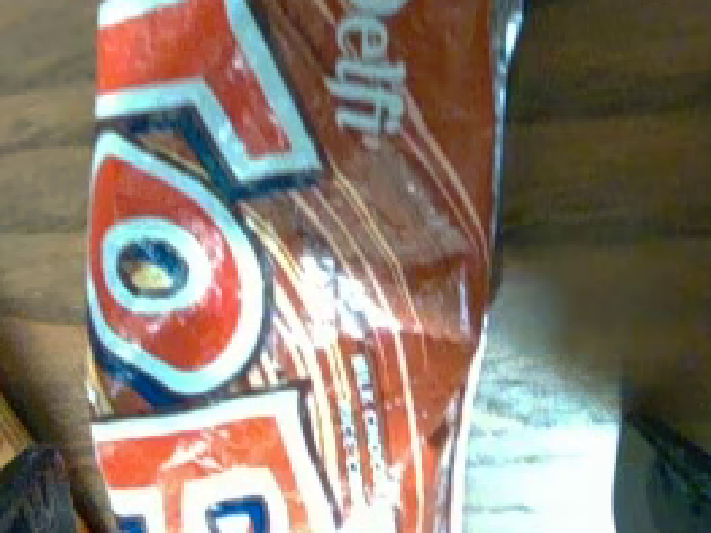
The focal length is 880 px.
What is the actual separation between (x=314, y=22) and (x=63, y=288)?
0.230 ft

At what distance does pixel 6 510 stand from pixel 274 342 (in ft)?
0.095

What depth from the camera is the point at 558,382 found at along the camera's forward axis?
0.100 metres

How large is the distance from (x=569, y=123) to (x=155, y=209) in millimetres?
43

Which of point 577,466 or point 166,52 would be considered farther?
point 577,466

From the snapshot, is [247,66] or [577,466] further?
[577,466]

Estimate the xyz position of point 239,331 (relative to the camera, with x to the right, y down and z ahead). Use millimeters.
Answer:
(-12, 6, 89)

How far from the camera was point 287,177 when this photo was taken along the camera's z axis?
82mm

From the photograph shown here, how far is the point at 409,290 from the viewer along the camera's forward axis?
0.086 metres

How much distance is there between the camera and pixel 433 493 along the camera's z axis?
0.099 metres

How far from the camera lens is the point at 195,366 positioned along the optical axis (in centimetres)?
9.2

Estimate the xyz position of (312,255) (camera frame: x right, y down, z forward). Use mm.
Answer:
(-4, -1, 85)

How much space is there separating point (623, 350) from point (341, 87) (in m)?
0.042

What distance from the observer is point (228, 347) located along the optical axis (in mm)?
90

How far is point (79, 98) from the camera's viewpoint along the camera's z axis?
0.116 m

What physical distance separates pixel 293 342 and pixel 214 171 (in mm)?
19

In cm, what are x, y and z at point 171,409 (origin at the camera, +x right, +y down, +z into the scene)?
(-2.0, 1.5, 9.5)

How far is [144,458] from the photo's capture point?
99 mm

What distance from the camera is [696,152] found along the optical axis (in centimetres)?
8.5

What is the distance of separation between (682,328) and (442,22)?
0.132 ft
